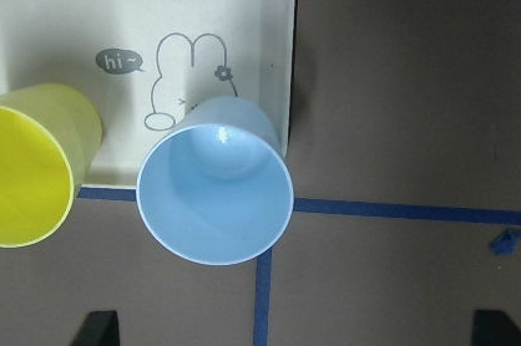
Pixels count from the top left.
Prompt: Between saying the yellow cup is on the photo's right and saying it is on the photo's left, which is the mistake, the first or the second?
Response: the first

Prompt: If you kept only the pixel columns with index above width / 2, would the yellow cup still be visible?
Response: no

